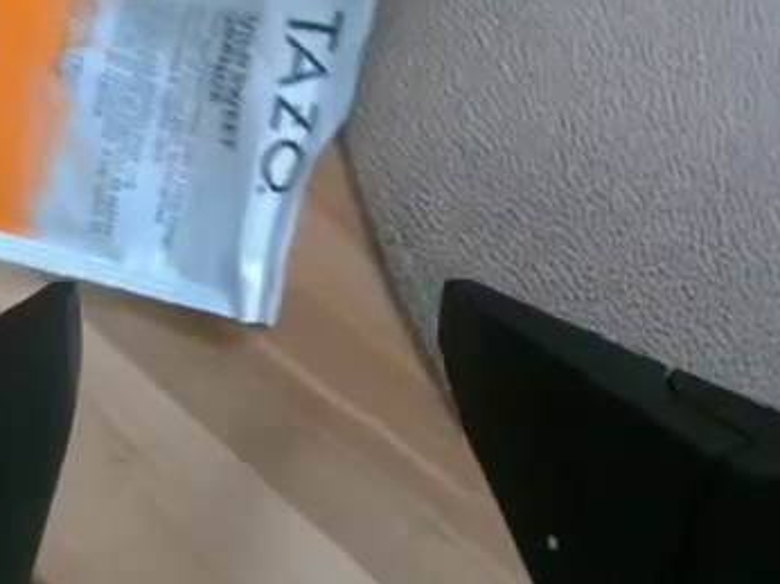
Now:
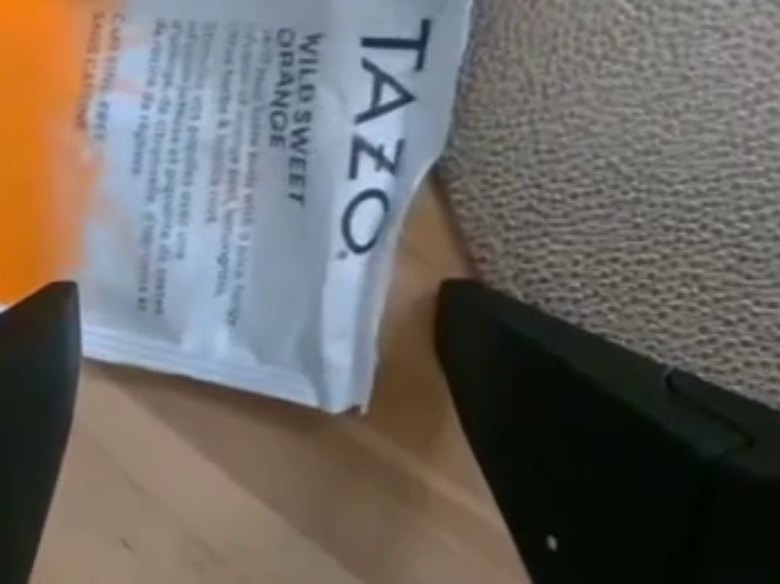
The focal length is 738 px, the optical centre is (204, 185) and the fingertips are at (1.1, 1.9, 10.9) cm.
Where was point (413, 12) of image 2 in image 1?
[329, 4]
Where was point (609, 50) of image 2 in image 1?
[477, 49]
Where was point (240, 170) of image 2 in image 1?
[184, 119]
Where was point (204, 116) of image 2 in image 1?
[158, 73]
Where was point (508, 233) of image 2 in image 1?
[392, 186]
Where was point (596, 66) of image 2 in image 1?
[466, 61]
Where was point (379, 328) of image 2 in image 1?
[287, 255]
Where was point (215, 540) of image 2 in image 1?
[134, 435]
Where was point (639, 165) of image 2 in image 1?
[495, 139]
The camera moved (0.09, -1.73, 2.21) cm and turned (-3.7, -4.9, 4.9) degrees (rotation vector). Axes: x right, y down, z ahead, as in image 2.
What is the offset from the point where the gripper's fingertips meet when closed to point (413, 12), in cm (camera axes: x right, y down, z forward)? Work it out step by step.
Match in image 1: (329, 4)
Lens distortion: small
With the camera's turn undone = (329, 4) rotated by (3.7, 4.9, -4.9) degrees = (379, -64)
Parallax in y = -64 - 12 = -76 px
Pixels from centre = -64 - 185 = -249 px
Depth = (focal length * move down - pixels from centre * move ahead) / parallax = (738 * (-1.73) - (-249) * 2.21) / (-76) = (-1276.74 - (-550.29)) / (-76) = -726.45 / (-76) = 9.6 cm
Right of the camera = (x - centre x) * depth / focal length = (413 - 204) * 9.6 / 738 = 2.7 cm
Down from the camera = (y - centre y) * depth / focal length = (12 - 185) * 9.6 / 738 = -2.3 cm
Offset = (right, down, depth) - fingertips = (2.7, -2.3, 9.6) - (1.1, 1.9, 10.9) = (1.6, -4.2, -1.3) cm
Between the fingers? no
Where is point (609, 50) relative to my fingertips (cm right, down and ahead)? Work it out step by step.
Match in image 1: (477, 49)
Lens distortion: small
With the camera's turn undone = (477, 49) rotated by (3.7, 4.9, -4.9) degrees = (541, -34)
Parallax in y = -34 - 50 = -84 px
Pixels from centre = -34 - 185 = -219 px
Depth = (focal length * move down - pixels from centre * move ahead) / parallax = (738 * (-1.73) - (-219) * 2.21) / (-84) = (-1276.74 - (-483.99)) / (-84) = -792.75 / (-84) = 9.4 cm
Right of the camera = (x - centre x) * depth / focal length = (609 - 204) * 9.4 / 738 = 5.2 cm
Down from the camera = (y - centre y) * depth / focal length = (50 - 185) * 9.4 / 738 = -1.7 cm
Offset = (right, down, depth) - fingertips = (5.2, -1.7, 9.4) - (1.1, 1.9, 10.9) = (4.1, -3.6, -1.5) cm
Between the fingers? no
